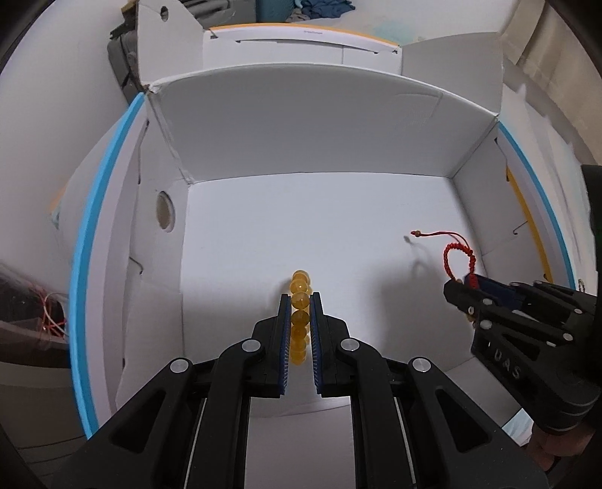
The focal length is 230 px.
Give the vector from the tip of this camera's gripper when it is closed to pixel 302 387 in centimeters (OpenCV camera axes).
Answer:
(0.3, 7.5, 2.8)

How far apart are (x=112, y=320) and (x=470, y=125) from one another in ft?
1.08

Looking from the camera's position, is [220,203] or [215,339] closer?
[215,339]

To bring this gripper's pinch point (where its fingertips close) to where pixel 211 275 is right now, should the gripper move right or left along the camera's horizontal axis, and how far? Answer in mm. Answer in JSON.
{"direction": "left", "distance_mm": 75}

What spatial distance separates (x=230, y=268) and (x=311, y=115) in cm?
14.3

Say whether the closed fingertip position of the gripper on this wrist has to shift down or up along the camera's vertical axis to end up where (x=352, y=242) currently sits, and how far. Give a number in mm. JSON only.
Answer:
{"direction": "up", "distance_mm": 39}

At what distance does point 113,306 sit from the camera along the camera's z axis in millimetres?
83

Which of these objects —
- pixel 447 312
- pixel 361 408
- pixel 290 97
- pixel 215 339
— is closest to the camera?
pixel 361 408

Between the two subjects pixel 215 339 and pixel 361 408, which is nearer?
pixel 361 408

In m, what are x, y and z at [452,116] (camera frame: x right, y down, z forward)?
(0.149, -0.128, 0.162)

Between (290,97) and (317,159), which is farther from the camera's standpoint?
(317,159)

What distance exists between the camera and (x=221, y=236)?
0.20 metres

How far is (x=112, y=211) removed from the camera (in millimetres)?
88

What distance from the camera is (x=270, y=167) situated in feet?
0.71

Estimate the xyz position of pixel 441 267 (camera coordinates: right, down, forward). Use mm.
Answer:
(145, 21, 205)

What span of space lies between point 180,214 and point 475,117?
311 mm

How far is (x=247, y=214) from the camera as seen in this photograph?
20.8 cm

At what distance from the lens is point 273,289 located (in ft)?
0.61

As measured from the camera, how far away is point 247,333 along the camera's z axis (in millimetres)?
171

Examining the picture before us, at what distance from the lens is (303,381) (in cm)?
16.0

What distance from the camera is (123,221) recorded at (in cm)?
9.8

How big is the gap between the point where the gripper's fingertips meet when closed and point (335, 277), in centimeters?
7.1

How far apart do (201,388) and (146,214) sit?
0.12 metres

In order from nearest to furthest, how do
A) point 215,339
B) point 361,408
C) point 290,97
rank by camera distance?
point 361,408 < point 290,97 < point 215,339

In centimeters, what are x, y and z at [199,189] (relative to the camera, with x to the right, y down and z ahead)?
(-10.1, -5.9, 21.4)

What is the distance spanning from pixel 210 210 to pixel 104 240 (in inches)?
5.10

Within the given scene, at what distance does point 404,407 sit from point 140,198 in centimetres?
17.5
